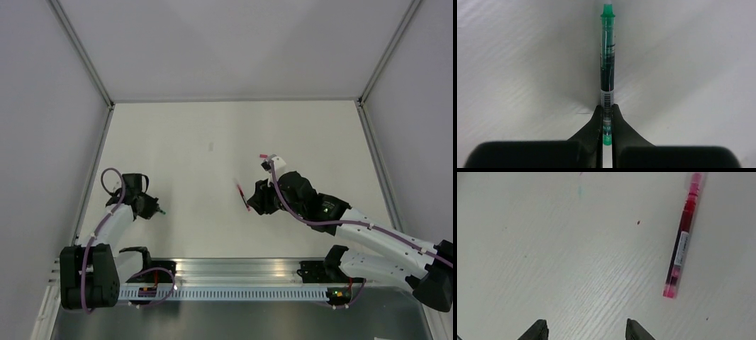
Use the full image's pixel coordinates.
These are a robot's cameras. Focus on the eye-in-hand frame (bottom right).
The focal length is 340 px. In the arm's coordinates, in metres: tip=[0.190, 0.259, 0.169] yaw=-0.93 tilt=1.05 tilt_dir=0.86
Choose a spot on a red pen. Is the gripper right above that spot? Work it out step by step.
Red pen: pixel (680, 239)
Spot straight below the gripper: (649, 329)
Gap right in the picture ≈ 0.030 m
Gap up in the picture ≈ 0.077 m
Picture right, in the arm's axes = (cos(yaw), sin(yaw)) = (cos(-0.93), sin(-0.93)) = (0.598, -0.802)
Picture up, in the arm's axes = (-sin(yaw), cos(yaw)) = (0.802, 0.598)
Move = gap right * picture right + gap up * picture up = 0.030 * (0.598, -0.802) + 0.077 * (0.802, 0.598) = (0.080, 0.022) m
Target = tip + move = (0.190, 0.259) + (0.080, 0.022) = (0.270, 0.281) m
Length of the move = sqrt(0.080^2 + 0.022^2) = 0.083 m
Lined up (within 0.02 m)? 0.083 >= 0.02, so no
